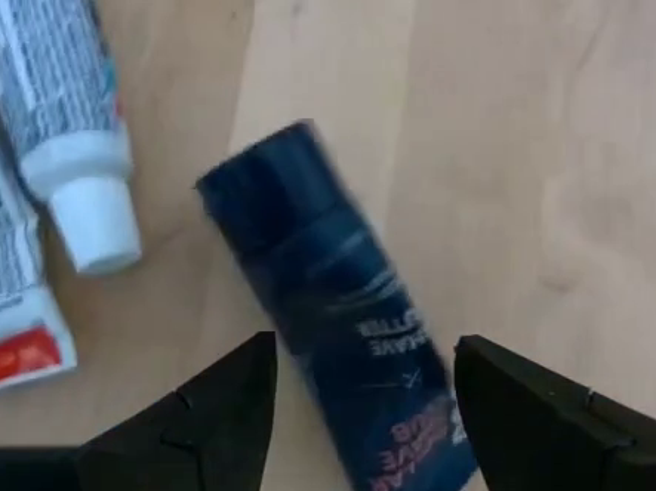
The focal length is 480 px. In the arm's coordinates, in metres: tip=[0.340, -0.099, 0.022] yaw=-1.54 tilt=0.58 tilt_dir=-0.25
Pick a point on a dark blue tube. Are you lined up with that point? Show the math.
Dark blue tube: at (344, 392)
Going straight down, the gripper lands at: (363, 351)
Gap right in the image ≈ -0.005 m
Gap up in the image ≈ -0.009 m
Image right, in the arm's axes = (cos(yaw), sin(yaw)) = (cos(-1.54), sin(-1.54)) = (0.031, -1.000)
Image up, in the arm's axes = (-sin(yaw), cos(yaw)) = (1.000, 0.031)
Move = gap right × image right + gap up × image up = -0.005 × (0.031, -1.000) + (-0.009) × (1.000, 0.031) = (-0.009, 0.005) m
New position = tip + move = (0.340, -0.099) + (-0.009, 0.005) = (0.331, -0.094) m
Distance to move = √((-0.009)² + 0.005²) = 0.010 m
Lined up (within 0.02 m)? 0.010 < 0.02, so yes
